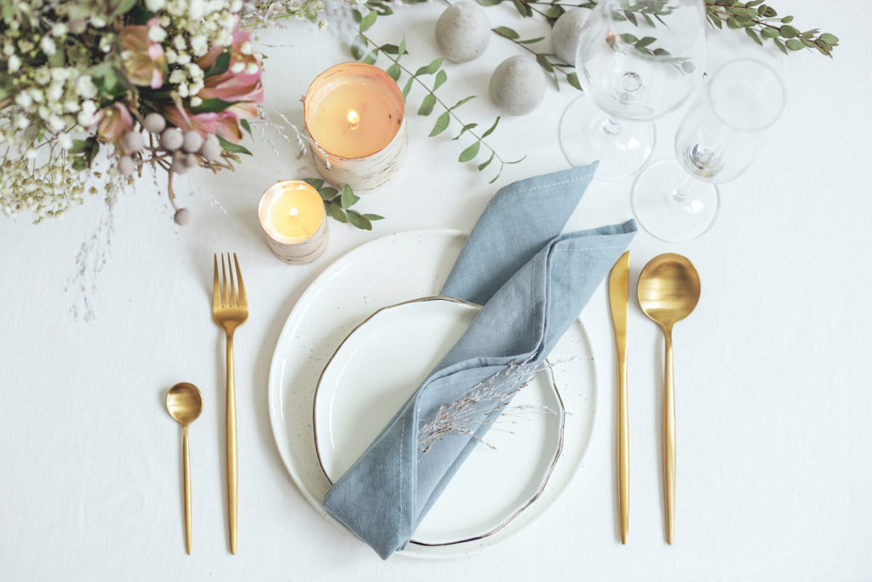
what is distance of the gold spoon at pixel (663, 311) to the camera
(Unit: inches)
approx. 24.2in
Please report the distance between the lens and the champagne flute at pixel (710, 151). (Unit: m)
approx. 0.554m
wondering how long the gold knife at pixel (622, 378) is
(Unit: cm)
approx. 20.5cm
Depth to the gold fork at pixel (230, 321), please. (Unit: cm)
approx. 61.4cm
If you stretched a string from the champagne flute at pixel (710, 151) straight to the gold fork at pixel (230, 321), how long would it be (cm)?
approx. 35.4cm
